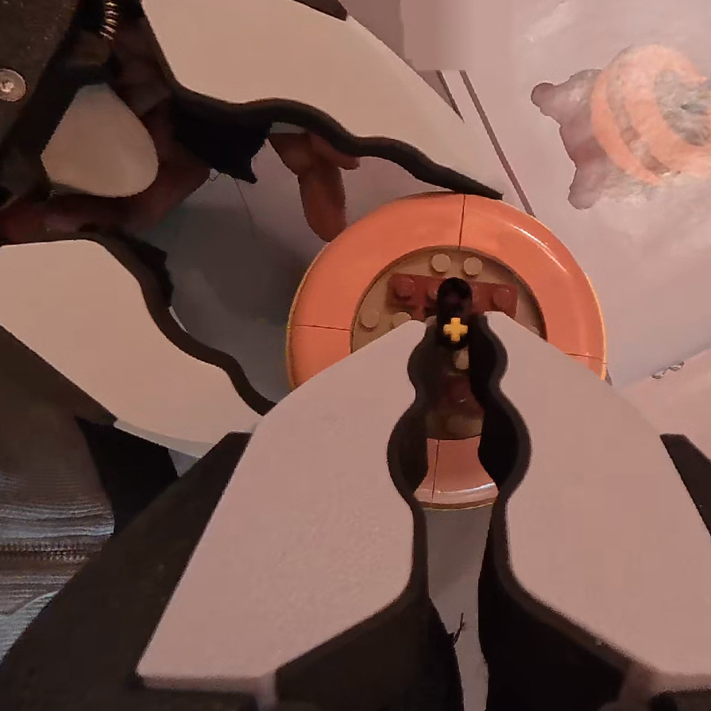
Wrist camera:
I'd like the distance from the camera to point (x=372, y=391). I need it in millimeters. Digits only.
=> 104
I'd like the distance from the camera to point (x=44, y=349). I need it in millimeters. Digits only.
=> 150
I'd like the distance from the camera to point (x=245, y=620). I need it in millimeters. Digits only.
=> 70
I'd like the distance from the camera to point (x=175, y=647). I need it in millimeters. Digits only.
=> 69
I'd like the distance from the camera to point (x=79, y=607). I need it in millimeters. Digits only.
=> 75
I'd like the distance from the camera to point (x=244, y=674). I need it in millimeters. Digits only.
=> 65
